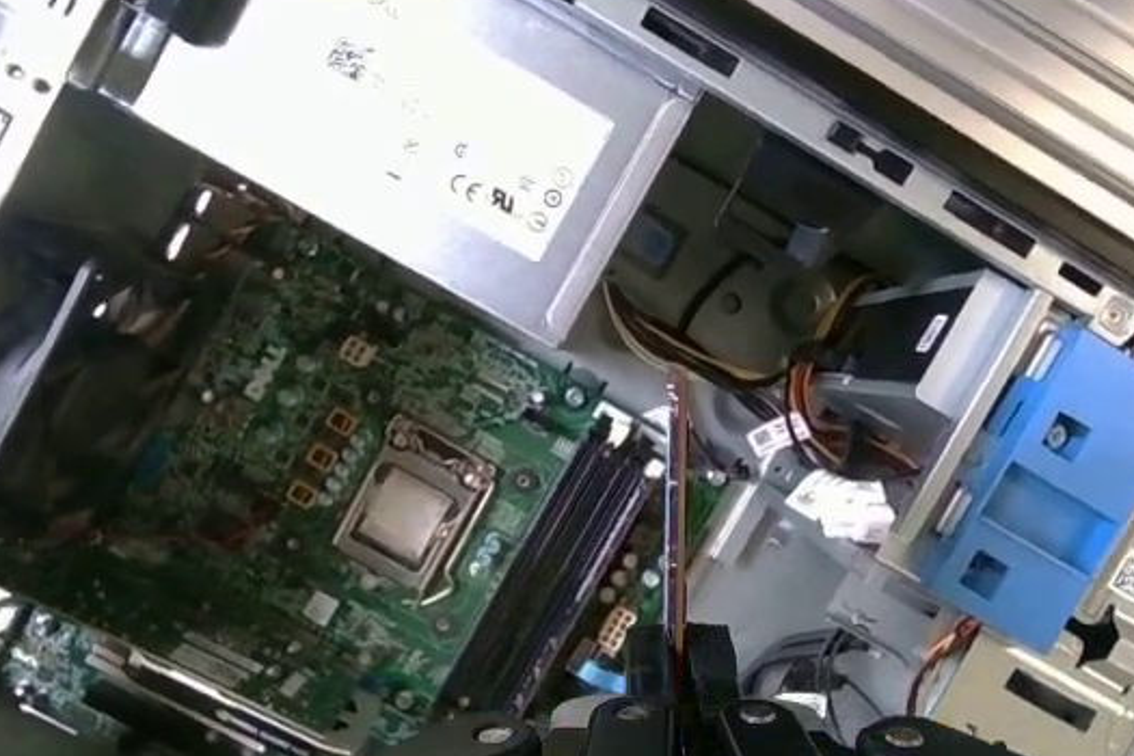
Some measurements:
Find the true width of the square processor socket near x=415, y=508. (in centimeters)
5.1 centimeters.
